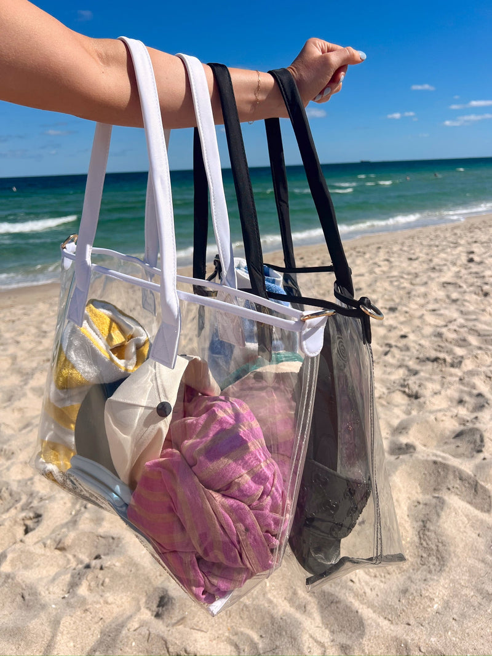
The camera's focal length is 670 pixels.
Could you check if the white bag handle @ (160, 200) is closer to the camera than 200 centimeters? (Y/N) Y
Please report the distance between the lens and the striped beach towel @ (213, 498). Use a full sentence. The range from the camera to the striped beach towel @ (213, 498) is 73.9 centimeters.
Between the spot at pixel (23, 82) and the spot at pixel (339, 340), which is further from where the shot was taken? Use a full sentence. As for the spot at pixel (339, 340) and the spot at pixel (23, 82), the farther away is the spot at pixel (339, 340).
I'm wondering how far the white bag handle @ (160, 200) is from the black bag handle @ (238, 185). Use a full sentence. The distance from the black bag handle @ (238, 185) to the white bag handle @ (160, 200) is 9.4 centimeters.
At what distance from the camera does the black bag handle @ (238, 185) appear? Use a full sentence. The black bag handle @ (238, 185) is at a depth of 74.6 centimeters.
